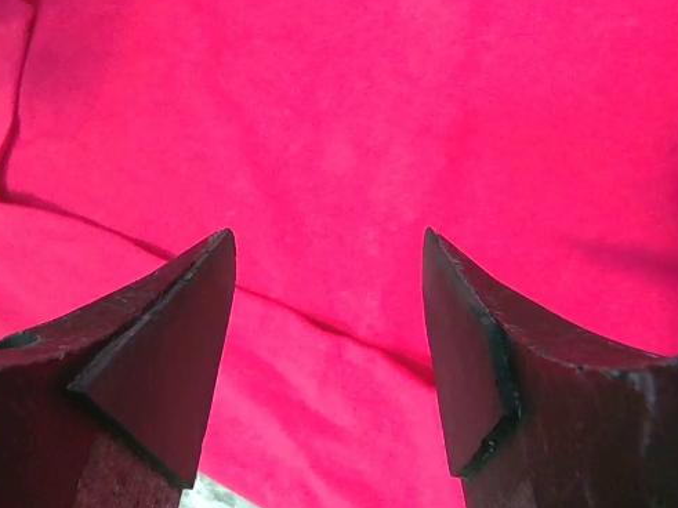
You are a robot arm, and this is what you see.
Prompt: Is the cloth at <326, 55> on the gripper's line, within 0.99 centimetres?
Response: Nope.

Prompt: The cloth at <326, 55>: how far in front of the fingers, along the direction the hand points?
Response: Approximately 114 millimetres.

